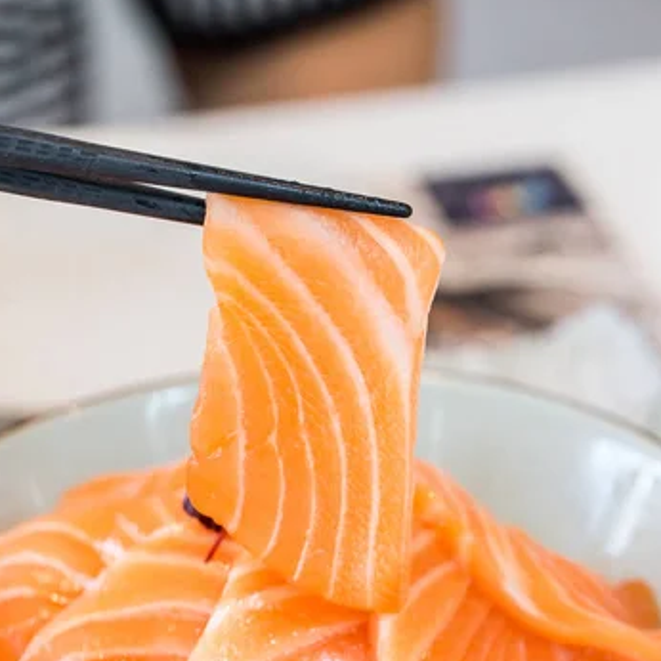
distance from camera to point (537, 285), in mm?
586mm
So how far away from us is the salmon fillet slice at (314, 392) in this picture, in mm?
403mm
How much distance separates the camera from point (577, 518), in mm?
447mm
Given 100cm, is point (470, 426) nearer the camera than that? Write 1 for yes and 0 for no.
1
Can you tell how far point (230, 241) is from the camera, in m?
0.397m
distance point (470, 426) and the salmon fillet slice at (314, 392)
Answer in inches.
2.5in
